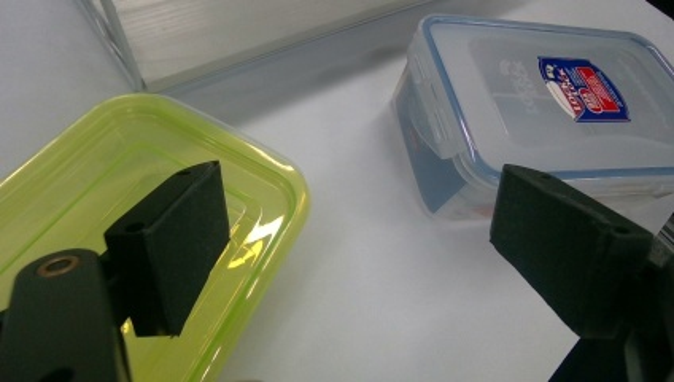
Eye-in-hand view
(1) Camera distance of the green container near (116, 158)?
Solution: approximately 15.5 cm
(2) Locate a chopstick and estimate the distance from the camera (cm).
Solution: not in view
